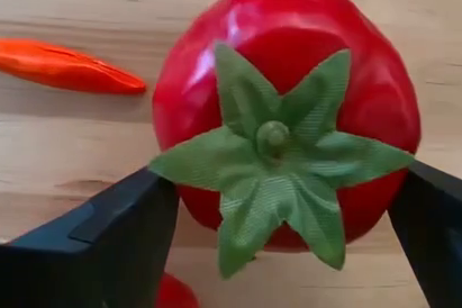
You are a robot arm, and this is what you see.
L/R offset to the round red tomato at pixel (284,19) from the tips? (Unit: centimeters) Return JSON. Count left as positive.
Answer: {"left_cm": 0.4}
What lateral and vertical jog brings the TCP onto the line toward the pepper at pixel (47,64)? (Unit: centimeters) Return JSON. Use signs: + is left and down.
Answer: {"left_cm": 8.0, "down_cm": -2.6}
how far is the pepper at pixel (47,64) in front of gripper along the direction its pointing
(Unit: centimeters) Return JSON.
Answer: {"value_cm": 2.3}
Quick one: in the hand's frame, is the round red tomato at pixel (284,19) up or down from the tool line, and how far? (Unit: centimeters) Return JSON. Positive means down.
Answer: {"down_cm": -4.6}
